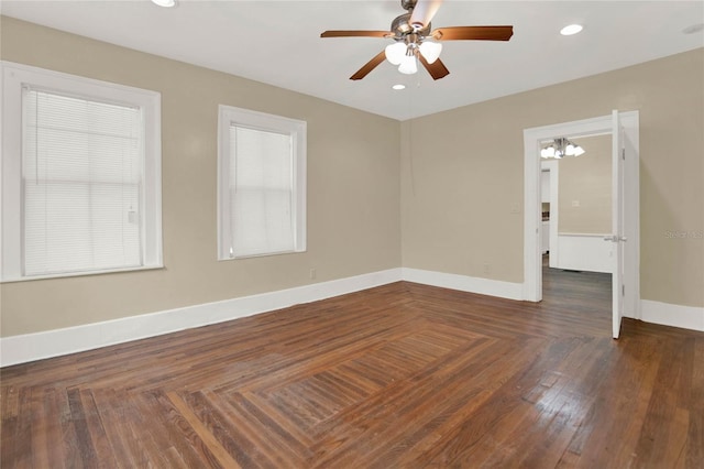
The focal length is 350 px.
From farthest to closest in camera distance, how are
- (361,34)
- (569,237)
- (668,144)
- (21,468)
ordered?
(569,237), (668,144), (361,34), (21,468)

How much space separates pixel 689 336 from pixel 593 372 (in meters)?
1.59

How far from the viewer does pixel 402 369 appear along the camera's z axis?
2.69m

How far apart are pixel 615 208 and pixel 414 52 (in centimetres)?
240

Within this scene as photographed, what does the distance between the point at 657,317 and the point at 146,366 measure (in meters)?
4.99

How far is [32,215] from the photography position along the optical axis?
290 cm

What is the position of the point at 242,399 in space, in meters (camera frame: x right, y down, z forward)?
(-0.72, 1.08, 2.29)

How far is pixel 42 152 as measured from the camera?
294 centimetres

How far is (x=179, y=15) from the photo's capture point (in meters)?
2.81

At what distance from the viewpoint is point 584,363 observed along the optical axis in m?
2.77

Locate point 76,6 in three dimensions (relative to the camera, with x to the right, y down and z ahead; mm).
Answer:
(-2107, -1746, 2666)

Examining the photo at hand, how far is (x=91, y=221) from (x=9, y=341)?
1.11m

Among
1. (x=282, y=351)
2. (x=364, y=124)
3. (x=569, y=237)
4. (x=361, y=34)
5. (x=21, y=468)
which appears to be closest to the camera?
(x=21, y=468)

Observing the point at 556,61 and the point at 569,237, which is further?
the point at 569,237

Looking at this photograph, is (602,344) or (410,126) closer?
(602,344)

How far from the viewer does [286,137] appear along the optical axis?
15.0 ft

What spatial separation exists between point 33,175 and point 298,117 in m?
2.80

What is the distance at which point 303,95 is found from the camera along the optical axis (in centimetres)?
465

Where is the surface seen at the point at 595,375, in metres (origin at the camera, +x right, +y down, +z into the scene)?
(1.79, 1.04, 2.57)

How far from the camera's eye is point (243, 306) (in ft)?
13.5

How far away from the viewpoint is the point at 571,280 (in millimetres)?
6031

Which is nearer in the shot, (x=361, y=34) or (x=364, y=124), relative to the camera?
(x=361, y=34)

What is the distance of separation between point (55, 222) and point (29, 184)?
0.36m
